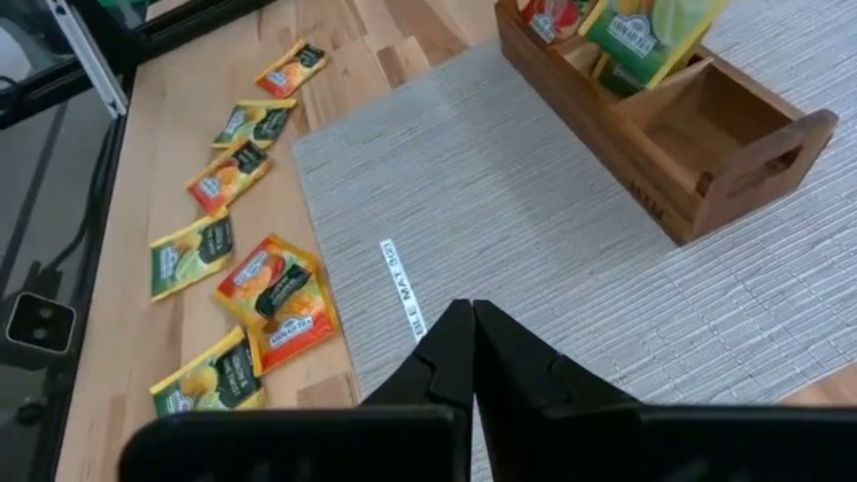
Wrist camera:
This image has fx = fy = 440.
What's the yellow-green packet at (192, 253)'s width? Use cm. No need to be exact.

8

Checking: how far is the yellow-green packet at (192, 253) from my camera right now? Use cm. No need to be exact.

37

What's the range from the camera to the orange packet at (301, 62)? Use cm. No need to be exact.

48

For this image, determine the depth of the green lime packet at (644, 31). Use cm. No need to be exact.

27

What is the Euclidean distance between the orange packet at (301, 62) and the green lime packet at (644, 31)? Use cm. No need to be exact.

36

